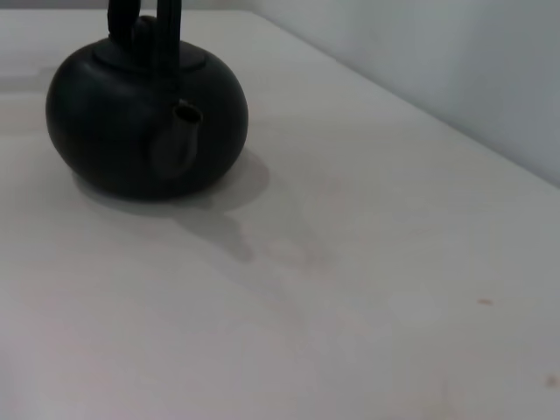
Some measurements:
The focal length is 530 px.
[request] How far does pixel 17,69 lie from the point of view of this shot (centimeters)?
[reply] 52.2 centimeters
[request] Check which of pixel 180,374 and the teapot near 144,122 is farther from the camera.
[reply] the teapot near 144,122
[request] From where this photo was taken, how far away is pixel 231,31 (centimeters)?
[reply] 71.9 centimeters
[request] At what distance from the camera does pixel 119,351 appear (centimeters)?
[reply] 24.4 centimeters
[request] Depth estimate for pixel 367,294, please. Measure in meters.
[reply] 0.295 meters
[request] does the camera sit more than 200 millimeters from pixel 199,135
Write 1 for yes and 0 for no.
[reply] 1
